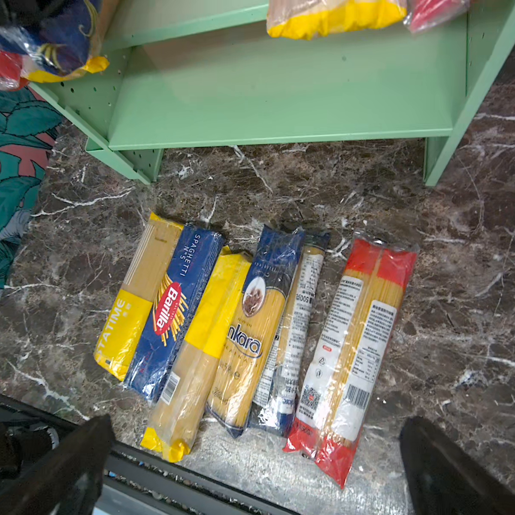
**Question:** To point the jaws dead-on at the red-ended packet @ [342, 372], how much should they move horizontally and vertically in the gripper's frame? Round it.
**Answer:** 11cm right, then 19cm down

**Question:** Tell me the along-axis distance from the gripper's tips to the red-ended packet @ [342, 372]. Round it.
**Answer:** 21cm

